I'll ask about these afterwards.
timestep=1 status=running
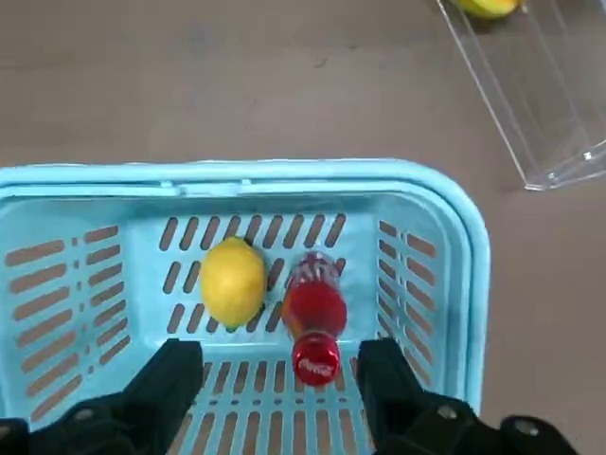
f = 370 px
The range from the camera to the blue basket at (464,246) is 21.1 cm.
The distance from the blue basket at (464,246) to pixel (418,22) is 25.4 cm.
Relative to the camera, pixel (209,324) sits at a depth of 40.2 cm.
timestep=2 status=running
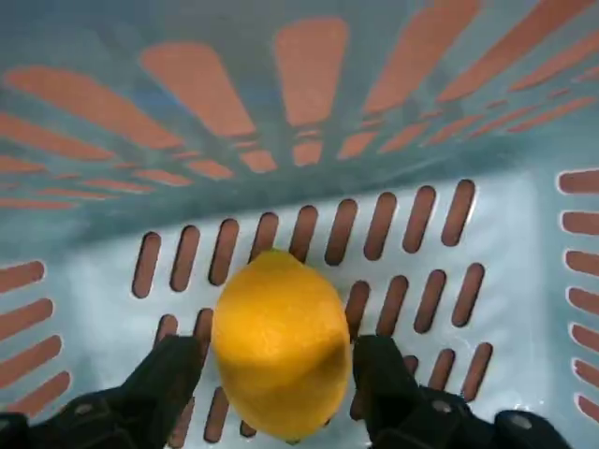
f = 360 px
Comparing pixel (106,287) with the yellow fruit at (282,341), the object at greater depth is pixel (106,287).
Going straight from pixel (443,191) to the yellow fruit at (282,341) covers 11.9 cm.
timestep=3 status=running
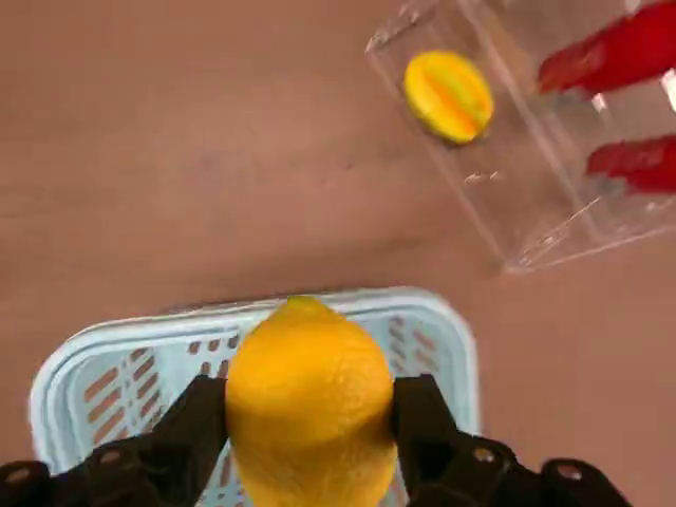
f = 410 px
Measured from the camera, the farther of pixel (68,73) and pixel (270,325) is pixel (68,73).
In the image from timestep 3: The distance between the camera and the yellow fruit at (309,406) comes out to 11.6 cm.
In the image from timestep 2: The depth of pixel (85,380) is 19.4 cm.
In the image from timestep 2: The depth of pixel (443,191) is 19.7 cm.
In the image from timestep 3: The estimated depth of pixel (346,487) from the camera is 11.8 cm.
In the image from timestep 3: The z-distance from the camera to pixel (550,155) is 48.7 cm.
